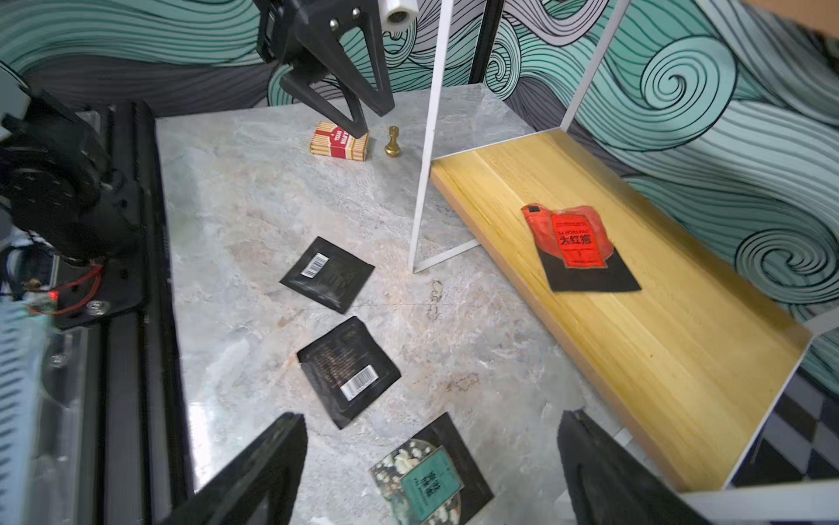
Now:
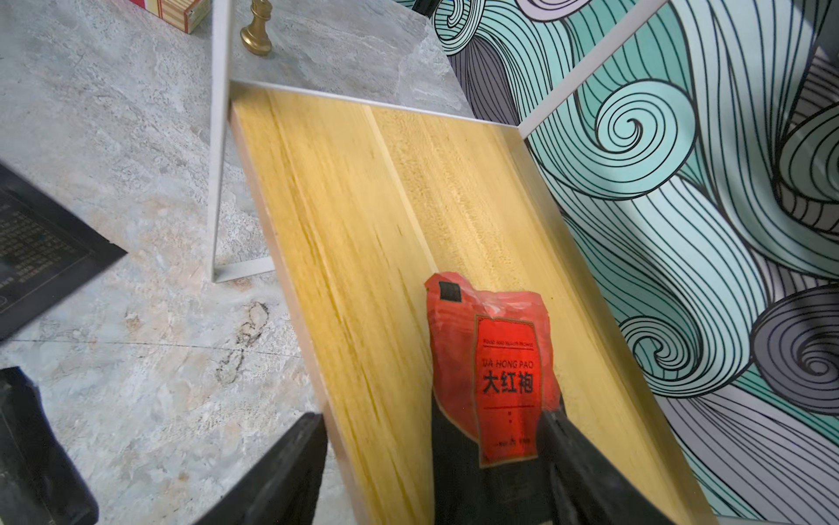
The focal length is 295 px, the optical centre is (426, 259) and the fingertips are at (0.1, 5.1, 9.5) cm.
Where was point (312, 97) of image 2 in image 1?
[452, 156]
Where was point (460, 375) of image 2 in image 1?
[548, 238]
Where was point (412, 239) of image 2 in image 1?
[510, 196]
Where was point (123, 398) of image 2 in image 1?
[394, 327]
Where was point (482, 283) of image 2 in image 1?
[552, 207]
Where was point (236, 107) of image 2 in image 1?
[432, 169]
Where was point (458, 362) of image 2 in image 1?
[545, 233]
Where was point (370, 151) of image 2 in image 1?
[481, 167]
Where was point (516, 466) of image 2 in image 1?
[588, 269]
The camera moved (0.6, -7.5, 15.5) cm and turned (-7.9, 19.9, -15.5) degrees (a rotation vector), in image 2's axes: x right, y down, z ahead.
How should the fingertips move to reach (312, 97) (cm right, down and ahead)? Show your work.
In image 1: (452, 156)
Lens distortion: small
With the camera's turn undone = (452, 156) rotated by (7.9, -19.9, 15.5) degrees = (382, 103)
Disparity in x = 382 - 312 = 70 px
Pixels from centre = 382 - 426 = -44 px
Depth = (focal length * move right - pixels from centre * move ahead) / disparity = (295 * 0.6 - (-44) * 15.5) / 70 = (177 - (-682)) / 70 = 859 / 70 = 12.3 cm
Right of the camera ≈ -4.8 cm
Down from the camera ≈ -6.3 cm
Offset = (right, down, depth) - fingertips = (-4.8, -6.3, 12.3) - (0.1, 5.1, 9.5) = (-4.9, -11.4, 2.8) cm
Would closing now pinch that exact spot? no
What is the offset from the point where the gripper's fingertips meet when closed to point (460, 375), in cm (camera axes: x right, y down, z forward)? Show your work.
In image 1: (548, 238)
Lens distortion: small
With the camera's turn undone = (548, 238) rotated by (7.9, -19.9, 15.5) degrees = (447, 218)
Disparity in y = 218 - 375 = -157 px
Pixels from centre = 218 - 259 = -41 px
Depth = (focal length * move down - pixels from centre * move ahead) / disparity = (295 * (-7.5) - (-41) * 15.5) / (-157) = (-2212.5 - (-635.5)) / (-157) = -1577 / (-157) = 10.0 cm
Right of the camera ≈ 1.1 cm
Down from the camera ≈ 3.7 cm
Offset = (right, down, depth) - fingertips = (1.1, 3.7, 10.0) - (0.1, 5.1, 9.5) = (1.0, -1.4, 0.5) cm
Would closing now pinch that exact spot? maybe
